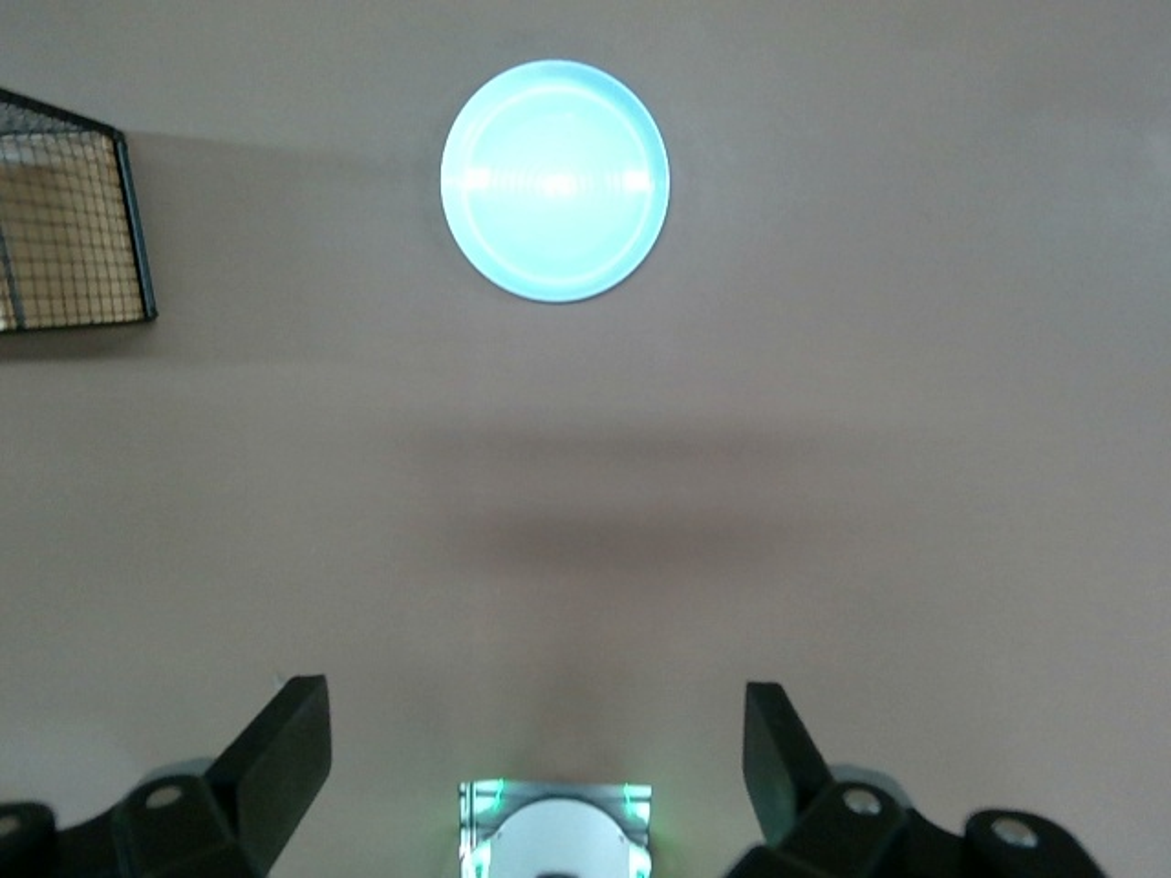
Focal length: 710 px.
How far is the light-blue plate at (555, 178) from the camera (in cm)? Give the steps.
Physical span ≈ 18.6 cm
Opposite edges: (555, 61), (555, 300)
Span in the image = 300 - 61 = 239 px
Depth = focal length × physical span / span in the image = 710 × 18.6 / 239 = 55.3 cm
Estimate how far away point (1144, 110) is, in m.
0.568
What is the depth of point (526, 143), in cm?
57.3
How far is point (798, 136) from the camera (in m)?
0.576
